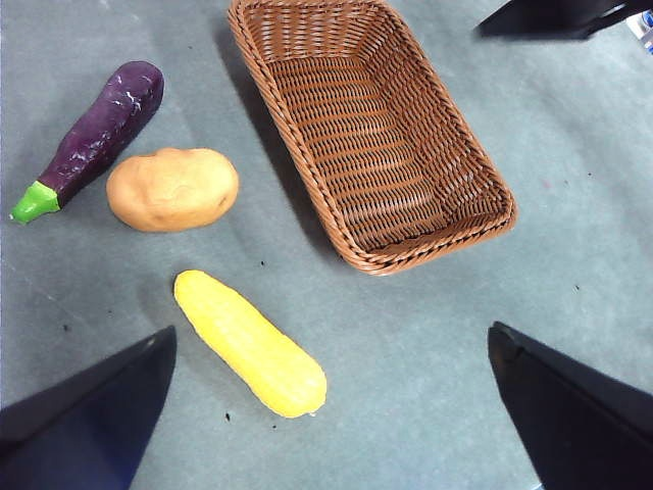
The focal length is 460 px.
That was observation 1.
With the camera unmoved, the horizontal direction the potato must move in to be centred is right.
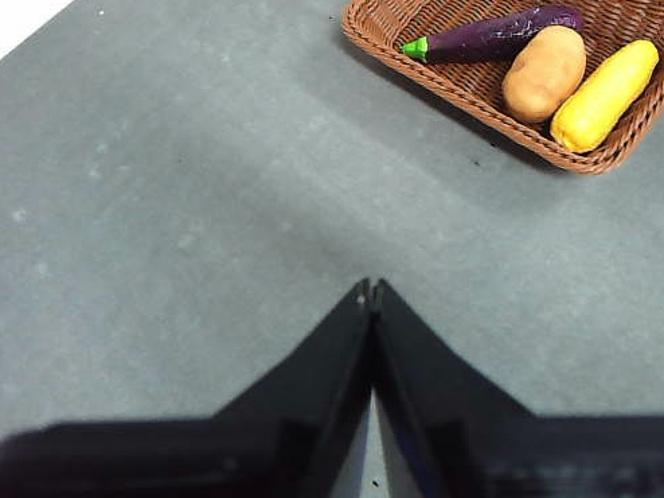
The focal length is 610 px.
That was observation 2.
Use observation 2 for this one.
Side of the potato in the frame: right.
